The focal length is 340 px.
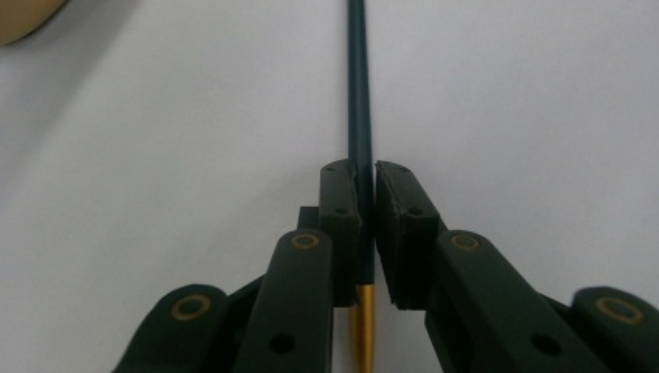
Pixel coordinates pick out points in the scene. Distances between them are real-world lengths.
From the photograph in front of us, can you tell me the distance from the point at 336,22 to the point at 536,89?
0.070 m

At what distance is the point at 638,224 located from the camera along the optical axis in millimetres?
109

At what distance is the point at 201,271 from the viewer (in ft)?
0.362

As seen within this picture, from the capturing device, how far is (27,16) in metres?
0.103

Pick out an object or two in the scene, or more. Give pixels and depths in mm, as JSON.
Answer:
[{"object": "thin dark pencil", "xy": [359, 94], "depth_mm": 108}]

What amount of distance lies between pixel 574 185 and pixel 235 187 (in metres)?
0.111

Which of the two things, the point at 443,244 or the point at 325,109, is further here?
the point at 325,109

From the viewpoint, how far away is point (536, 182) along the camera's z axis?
0.110m

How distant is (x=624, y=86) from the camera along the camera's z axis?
11.1 centimetres

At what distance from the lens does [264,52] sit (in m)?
0.113

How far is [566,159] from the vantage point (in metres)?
0.110

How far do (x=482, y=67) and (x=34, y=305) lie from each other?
0.550ft

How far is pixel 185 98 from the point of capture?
112 millimetres

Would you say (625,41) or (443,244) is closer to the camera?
(443,244)

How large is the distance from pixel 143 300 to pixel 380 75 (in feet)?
0.353

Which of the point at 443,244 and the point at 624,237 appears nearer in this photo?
the point at 443,244

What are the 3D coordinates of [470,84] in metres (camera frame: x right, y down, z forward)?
(0.047, -0.034, 0.111)

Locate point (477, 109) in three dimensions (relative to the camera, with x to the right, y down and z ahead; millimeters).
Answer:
(49, -25, 111)
